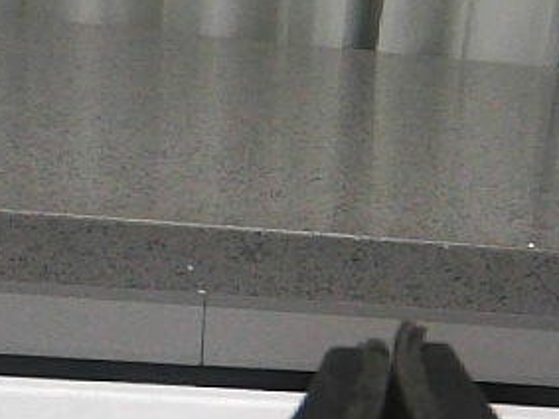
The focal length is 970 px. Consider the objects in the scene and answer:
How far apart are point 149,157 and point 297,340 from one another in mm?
170

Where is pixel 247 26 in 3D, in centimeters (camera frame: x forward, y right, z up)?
(114.3, -3.7, 21.5)

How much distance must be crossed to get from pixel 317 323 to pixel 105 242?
0.123 m

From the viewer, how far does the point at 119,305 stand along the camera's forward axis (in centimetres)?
55.0

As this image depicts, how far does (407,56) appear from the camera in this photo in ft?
3.644

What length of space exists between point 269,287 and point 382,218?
0.251ft

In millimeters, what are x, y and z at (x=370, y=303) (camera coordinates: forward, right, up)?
(532, 50, -52)

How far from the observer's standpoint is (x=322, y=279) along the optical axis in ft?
1.735

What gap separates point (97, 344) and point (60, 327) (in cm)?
2.3

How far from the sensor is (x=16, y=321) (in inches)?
21.94

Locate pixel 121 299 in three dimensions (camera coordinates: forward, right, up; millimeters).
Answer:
(547, -86, -49)

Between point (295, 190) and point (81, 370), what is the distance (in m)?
0.160

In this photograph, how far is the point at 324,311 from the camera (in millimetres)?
539

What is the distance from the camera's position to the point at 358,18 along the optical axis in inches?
44.50

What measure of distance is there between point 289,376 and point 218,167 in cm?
14.9

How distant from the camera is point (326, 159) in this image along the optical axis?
664 mm

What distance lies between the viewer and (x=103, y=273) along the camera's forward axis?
537 millimetres

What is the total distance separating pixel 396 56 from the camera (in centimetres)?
110.5

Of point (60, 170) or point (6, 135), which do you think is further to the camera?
point (6, 135)
